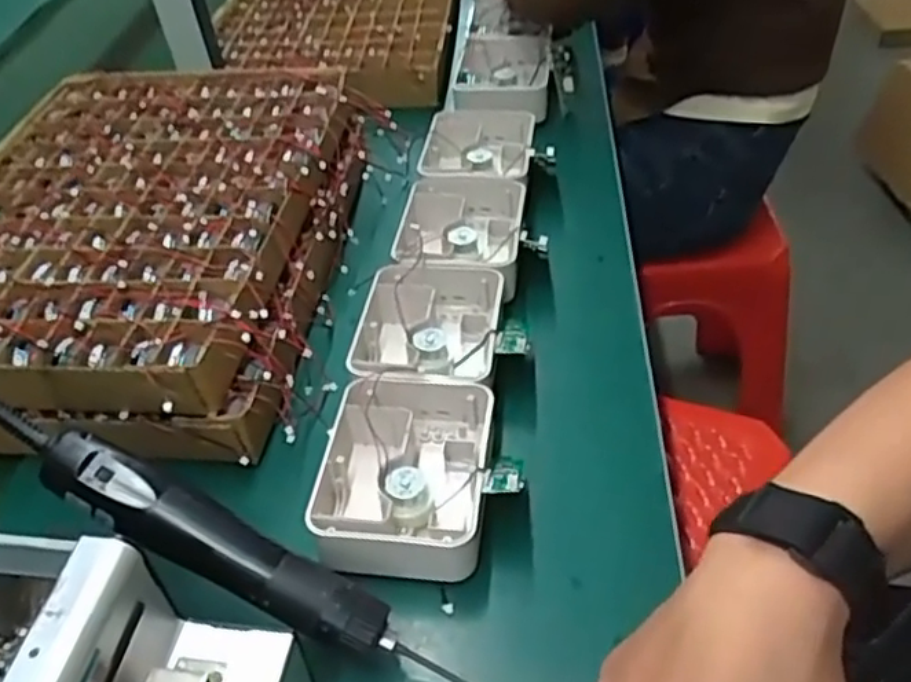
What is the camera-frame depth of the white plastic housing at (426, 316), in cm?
59.3
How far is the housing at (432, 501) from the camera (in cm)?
50.6
